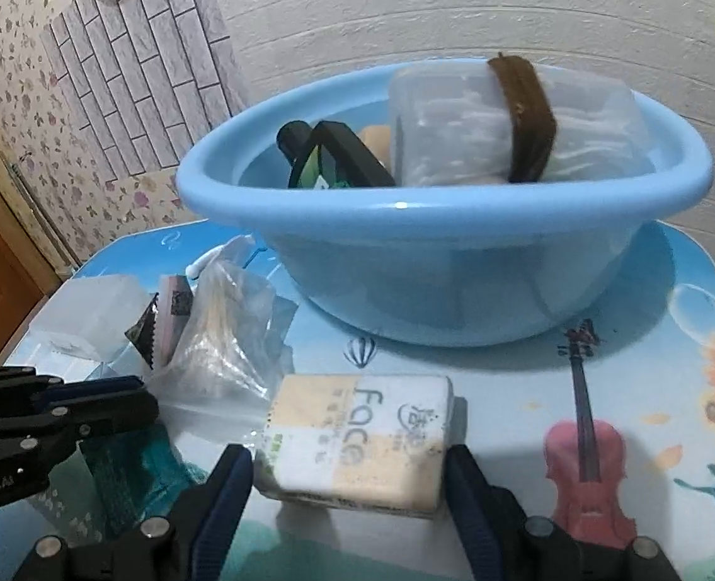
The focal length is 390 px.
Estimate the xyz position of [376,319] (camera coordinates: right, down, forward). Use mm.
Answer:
(8, 12, 157)

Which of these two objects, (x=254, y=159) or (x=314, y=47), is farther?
(x=314, y=47)

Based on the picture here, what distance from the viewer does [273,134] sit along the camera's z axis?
0.767ft

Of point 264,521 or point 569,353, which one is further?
point 569,353

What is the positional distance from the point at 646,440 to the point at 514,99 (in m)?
0.133

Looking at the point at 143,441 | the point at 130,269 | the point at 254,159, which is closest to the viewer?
the point at 143,441

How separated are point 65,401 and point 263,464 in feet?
0.318

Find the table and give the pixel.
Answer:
[698,429]

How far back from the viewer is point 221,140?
194mm

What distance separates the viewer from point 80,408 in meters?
0.126

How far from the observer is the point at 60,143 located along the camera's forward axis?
95.1 centimetres

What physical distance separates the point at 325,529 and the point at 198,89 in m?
0.890

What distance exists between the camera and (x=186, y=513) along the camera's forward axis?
73 mm

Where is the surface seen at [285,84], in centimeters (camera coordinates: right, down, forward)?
(-13.6, -41.3, 68.2)

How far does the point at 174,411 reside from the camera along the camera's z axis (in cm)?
17.0

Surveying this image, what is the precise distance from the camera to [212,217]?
0.370 feet

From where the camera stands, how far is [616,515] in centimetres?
9.6

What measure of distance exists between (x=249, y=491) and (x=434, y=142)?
11.7cm
